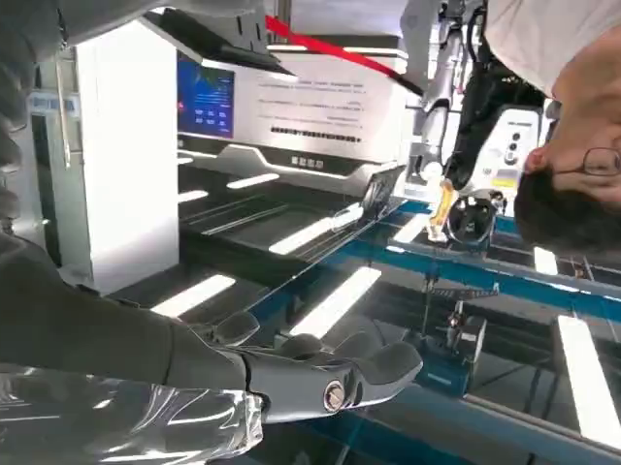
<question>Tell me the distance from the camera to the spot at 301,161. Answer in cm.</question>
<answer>783 cm.</answer>
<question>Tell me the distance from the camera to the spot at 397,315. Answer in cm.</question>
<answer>370 cm.</answer>
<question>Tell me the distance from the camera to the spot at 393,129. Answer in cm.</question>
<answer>694 cm.</answer>
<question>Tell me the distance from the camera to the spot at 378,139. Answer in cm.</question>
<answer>709 cm.</answer>
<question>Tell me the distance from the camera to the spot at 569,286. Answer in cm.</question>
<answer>412 cm.</answer>
